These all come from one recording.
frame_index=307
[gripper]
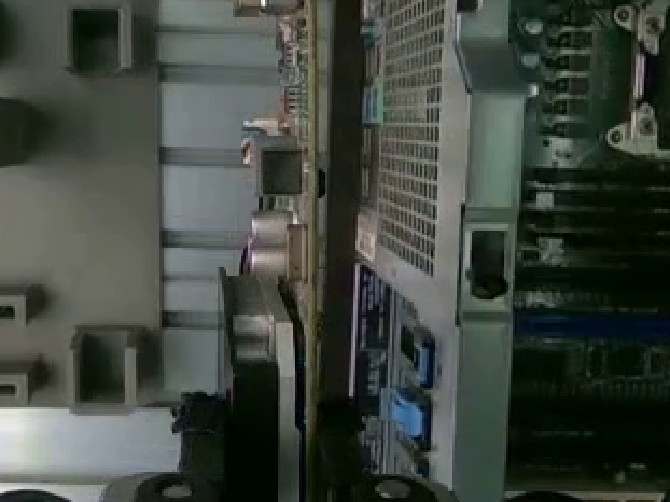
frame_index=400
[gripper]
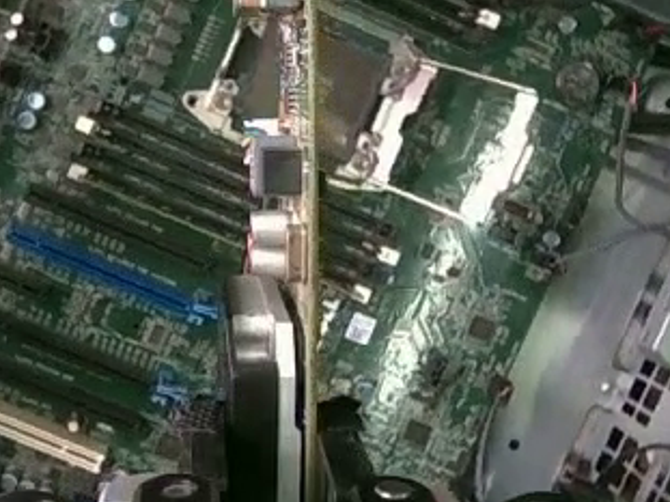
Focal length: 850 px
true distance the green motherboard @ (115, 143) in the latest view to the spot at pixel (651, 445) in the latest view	26.9 cm
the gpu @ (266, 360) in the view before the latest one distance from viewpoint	14.5 cm
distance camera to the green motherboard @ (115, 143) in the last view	37.3 cm
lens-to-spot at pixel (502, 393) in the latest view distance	40.6 cm
